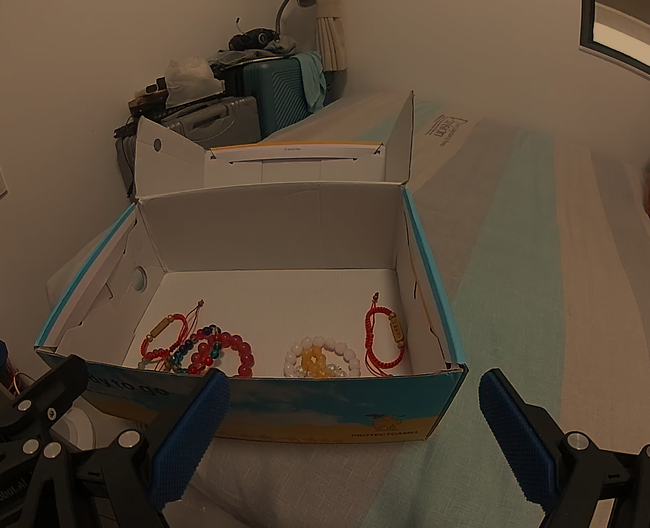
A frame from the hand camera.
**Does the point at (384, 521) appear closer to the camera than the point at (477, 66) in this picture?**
Yes

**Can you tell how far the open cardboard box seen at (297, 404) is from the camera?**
18.6 cm

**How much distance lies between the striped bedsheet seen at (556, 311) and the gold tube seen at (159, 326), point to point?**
48.8 cm

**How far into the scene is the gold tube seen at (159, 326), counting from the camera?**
33.6 cm

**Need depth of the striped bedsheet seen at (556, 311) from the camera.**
32.1 cm

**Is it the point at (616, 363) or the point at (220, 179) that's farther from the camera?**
The point at (220, 179)

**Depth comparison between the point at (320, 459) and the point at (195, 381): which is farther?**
The point at (320, 459)

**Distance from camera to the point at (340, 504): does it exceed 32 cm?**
No

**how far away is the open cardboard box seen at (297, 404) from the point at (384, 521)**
12.3 cm

